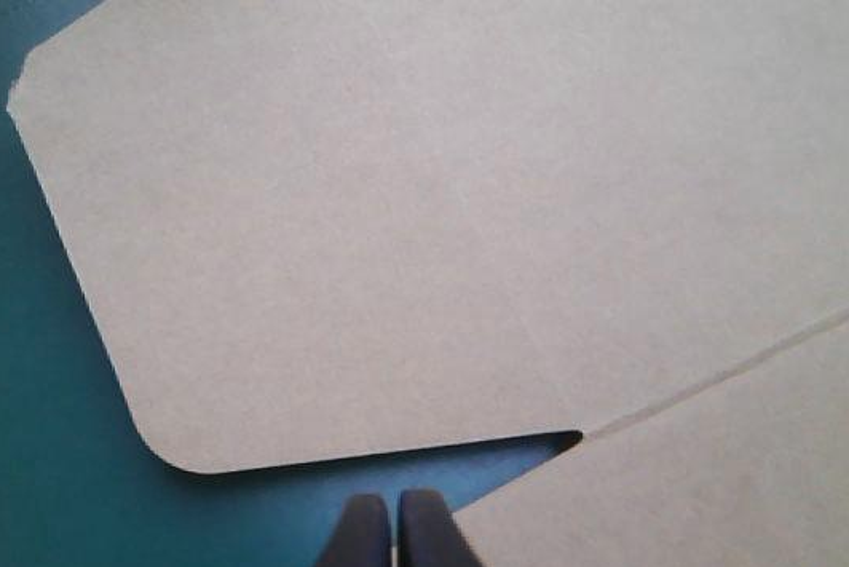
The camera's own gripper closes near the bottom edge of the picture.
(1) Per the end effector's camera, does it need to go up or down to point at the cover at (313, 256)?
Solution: Up.
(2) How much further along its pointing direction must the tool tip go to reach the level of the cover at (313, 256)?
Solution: 4.3 in.
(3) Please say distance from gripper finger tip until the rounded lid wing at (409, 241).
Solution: 4.5 in.
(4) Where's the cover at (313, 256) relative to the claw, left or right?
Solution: Left.
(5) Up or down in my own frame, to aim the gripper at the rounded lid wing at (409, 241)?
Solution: Up.
